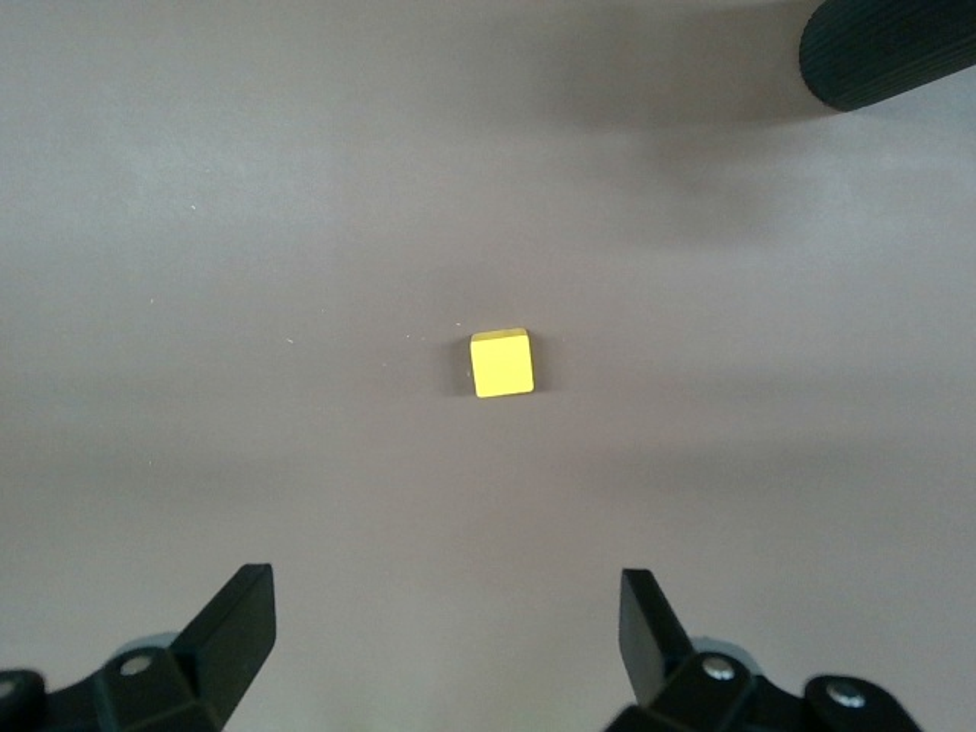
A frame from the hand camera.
The forward distance from the fingertips along the tool axis to the yellow block is 32.4 centimeters.
The gripper-frame move from the fingertips to the black cylinder is 26.5 centimeters to the right, 24.2 centimeters up and 25.3 centimeters forward.
The left-right offset of the yellow block with respect to the end effector is 2.0 centimeters to the right.
To line the gripper up with the yellow block in its own frame, it must move 3.6 centimeters up.
